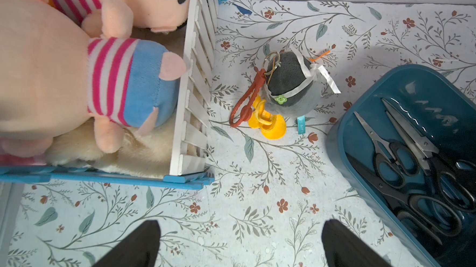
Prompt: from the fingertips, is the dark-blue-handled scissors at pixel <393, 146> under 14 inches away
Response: yes

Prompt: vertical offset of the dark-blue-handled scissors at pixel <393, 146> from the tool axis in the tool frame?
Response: down 2.0 inches

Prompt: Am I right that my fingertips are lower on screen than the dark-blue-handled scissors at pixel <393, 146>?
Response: yes

